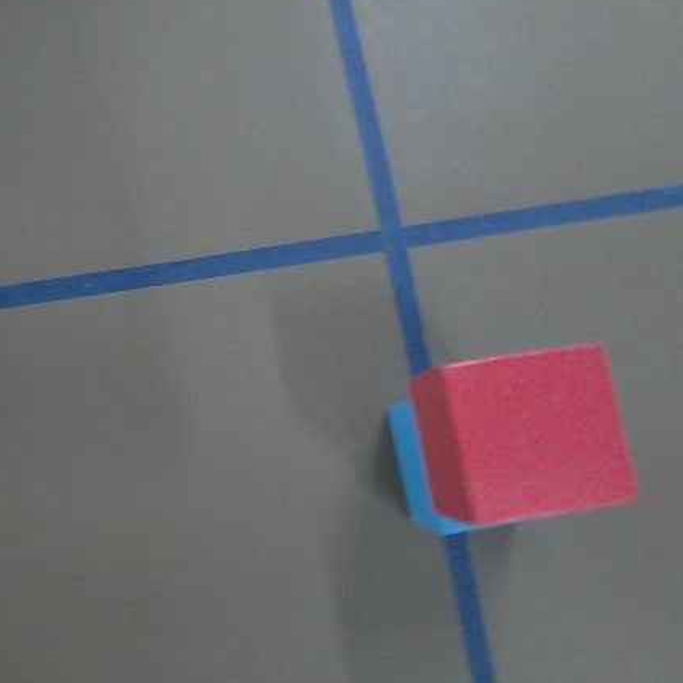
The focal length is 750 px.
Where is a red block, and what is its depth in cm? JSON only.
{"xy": [521, 429], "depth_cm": 23.0}
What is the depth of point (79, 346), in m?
0.322
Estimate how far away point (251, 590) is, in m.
0.309
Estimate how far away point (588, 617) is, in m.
0.307
